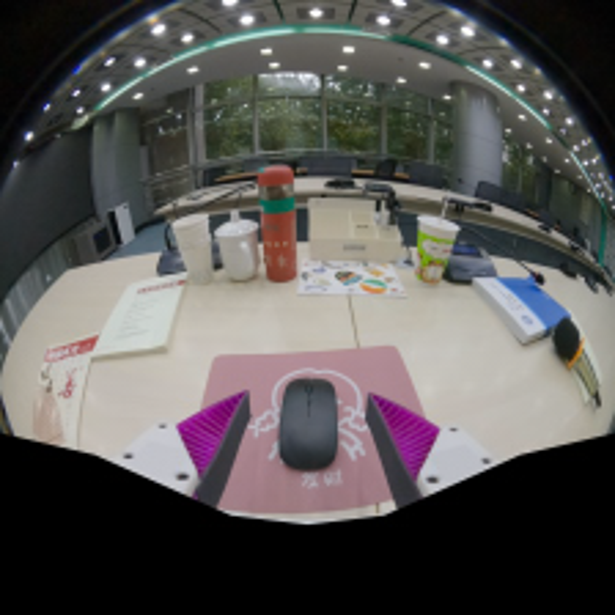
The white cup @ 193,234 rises 5.5 in from the tabletop.
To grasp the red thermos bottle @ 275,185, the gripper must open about 2.2 in.
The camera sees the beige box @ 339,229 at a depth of 22.0 in.
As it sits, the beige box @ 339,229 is 4.4 in tall.
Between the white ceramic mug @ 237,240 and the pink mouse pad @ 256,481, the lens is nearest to the pink mouse pad.
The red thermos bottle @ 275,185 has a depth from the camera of 14.8 in.
